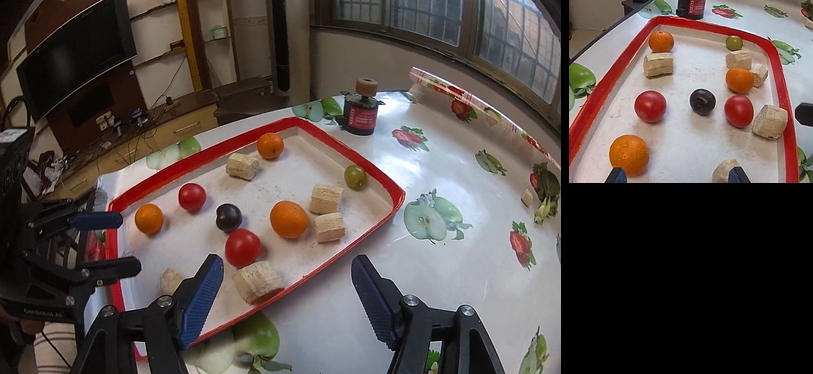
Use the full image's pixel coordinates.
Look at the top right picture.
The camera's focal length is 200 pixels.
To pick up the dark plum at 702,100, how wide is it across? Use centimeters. Approximately 2.8 centimeters.
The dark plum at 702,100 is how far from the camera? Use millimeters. Approximately 201 millimeters.
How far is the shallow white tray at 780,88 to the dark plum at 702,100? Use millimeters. Approximately 111 millimeters.
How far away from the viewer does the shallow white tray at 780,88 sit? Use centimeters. Approximately 22.7 centimeters.
